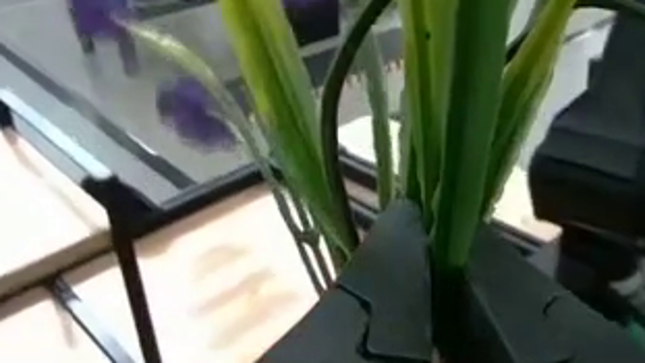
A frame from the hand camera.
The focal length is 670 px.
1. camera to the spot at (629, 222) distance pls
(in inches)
16.4 in
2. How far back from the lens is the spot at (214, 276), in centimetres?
59.8 cm
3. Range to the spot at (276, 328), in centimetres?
53.6 cm
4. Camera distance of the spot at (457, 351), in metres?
0.087 m
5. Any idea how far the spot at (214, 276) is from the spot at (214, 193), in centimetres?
12.3 cm
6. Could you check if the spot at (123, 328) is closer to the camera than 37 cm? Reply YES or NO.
NO
